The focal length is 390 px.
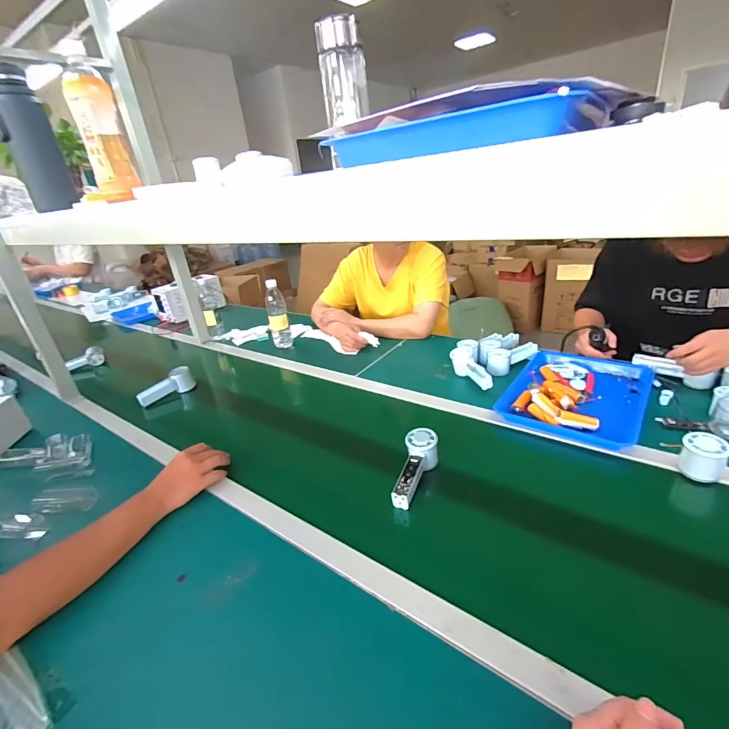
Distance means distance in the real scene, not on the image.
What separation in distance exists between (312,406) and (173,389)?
495mm

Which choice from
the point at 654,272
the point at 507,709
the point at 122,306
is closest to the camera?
the point at 507,709

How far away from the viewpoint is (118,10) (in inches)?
43.70

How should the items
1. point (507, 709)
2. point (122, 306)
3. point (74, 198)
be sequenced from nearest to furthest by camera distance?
point (507, 709) < point (74, 198) < point (122, 306)

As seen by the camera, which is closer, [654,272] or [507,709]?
[507,709]

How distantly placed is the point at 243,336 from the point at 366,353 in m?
0.548

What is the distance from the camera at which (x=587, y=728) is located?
321 millimetres

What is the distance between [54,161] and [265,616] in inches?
37.55

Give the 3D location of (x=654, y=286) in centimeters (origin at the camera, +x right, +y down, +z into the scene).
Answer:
(80.8, -21.8, 108.0)

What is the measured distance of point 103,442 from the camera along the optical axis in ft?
3.052

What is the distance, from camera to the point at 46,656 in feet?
1.630

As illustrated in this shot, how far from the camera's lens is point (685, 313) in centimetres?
105.6

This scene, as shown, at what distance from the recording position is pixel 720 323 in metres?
1.018

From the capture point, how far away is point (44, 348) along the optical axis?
43.31 inches

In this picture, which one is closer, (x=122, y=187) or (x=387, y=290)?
(x=122, y=187)

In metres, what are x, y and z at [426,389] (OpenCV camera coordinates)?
(0.163, 0.065, 1.027)

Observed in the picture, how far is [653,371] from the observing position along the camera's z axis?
0.890 metres

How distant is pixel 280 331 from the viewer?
4.306 feet

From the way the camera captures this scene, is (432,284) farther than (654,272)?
Yes

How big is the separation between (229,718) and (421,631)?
231 millimetres

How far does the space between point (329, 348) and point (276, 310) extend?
0.219 meters

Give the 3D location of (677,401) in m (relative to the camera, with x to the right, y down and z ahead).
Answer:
(0.668, 0.080, 0.828)

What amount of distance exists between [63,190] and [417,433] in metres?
0.884
